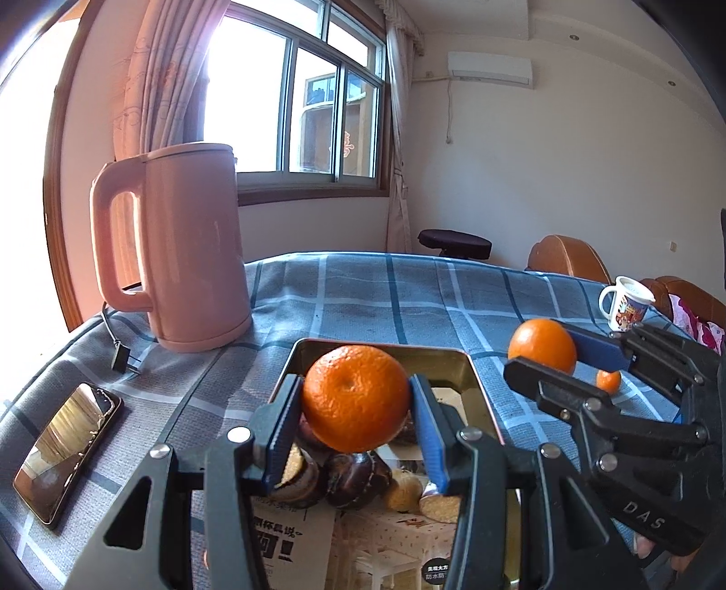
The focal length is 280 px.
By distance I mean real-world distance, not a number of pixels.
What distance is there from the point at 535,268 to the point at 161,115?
2258mm

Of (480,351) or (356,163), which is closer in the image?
(480,351)

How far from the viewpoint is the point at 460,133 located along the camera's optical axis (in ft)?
6.624

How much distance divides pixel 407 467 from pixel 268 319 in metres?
0.259

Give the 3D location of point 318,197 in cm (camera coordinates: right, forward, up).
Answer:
(-21.2, 153.2, 66.9)

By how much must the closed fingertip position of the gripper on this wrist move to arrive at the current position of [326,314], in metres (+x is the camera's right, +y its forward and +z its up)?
(-0.036, 0.233, 0.029)

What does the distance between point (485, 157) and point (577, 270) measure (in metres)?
1.509

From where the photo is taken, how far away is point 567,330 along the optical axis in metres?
0.115

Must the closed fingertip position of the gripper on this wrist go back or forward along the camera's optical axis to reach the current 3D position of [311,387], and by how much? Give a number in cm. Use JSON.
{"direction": "back", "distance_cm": 2.4}

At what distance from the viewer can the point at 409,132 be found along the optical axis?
7.245ft

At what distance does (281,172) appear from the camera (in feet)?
4.207

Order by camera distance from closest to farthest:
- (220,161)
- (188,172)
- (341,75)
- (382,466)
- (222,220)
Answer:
1. (382,466)
2. (188,172)
3. (220,161)
4. (222,220)
5. (341,75)

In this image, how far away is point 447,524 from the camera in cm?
12.7

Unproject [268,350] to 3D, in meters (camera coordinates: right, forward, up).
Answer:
(-0.093, 0.289, -0.043)

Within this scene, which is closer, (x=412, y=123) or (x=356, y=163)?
(x=356, y=163)

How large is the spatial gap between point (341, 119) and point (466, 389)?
6.249 feet

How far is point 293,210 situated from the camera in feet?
4.554

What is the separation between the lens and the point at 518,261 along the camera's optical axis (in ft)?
7.230

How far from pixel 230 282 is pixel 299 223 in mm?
1259

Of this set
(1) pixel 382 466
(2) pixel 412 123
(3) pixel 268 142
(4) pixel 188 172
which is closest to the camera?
(1) pixel 382 466

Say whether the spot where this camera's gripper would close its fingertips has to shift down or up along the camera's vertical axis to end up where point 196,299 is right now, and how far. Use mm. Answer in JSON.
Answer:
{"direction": "up", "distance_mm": 47}

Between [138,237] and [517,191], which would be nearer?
[138,237]

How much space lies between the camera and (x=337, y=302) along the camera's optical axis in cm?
38.1

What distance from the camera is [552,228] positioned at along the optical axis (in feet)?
6.323

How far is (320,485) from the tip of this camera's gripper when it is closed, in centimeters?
6.8

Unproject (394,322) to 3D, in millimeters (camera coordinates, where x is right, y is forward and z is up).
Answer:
(51, 360, -15)

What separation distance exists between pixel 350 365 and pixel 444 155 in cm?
266.5
